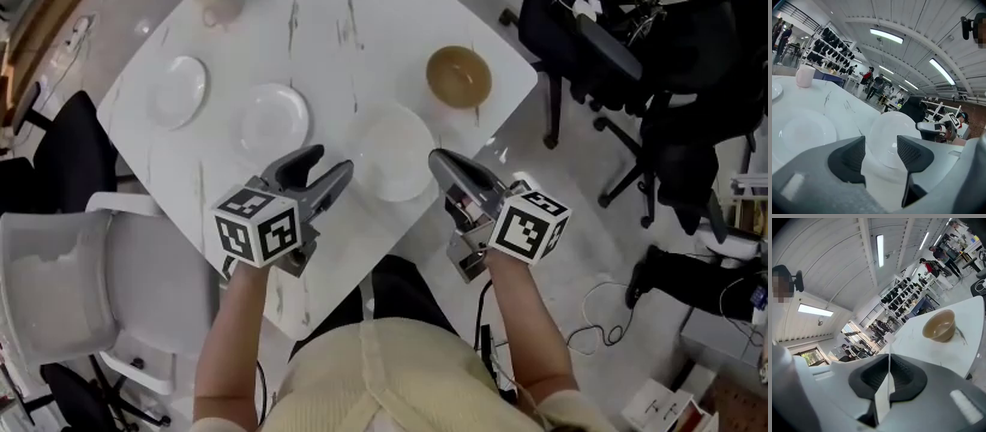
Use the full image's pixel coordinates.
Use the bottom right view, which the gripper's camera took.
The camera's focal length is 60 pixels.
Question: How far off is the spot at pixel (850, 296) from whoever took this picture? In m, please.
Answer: About 2.56m.

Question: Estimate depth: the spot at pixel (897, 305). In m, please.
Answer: About 2.64m.

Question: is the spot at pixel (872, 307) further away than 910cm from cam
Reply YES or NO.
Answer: NO.

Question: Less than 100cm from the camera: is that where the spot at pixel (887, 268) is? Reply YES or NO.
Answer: NO.

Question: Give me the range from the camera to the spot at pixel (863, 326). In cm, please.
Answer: About 489cm.

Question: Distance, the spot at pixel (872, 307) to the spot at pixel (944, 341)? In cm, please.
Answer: About 489cm.

